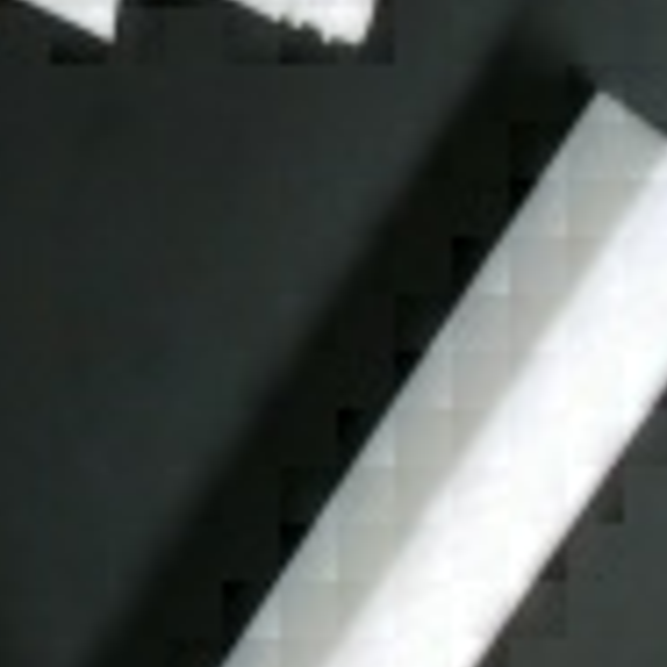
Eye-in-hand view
- depth of the surface at (433, 3)
(in m) Roughly is fine. Tell me briefly.
- It's 0.23 m away.
- Figure out whether the surface at (290, 39) or the surface at (570, 641) is nearer the camera. Tell me briefly.
- The surface at (290, 39) is the nearer one.
- For the surface at (555, 606) and the surface at (89, 75), which is farther from the camera? Tell me briefly.
- I think the surface at (555, 606).
- Estimate how far from the lens the surface at (218, 613) is. (in m) Roughly is fine. Tell me briefly.
- Around 0.24 m.
- Estimate the real-world distance between the surface at (433, 3) and the surface at (290, 39). (in m) Roughly is fine. Tell me briefly.
- roughly 0.03 m
- depth of the surface at (455, 68)
(in m) Roughly is fine. Tell me briefly.
- 0.23 m or so.
- The surface at (555, 606) is how far from the surface at (218, 613), in m? Roughly is fine. Tell me briefly.
- Straight line: 0.07 m.
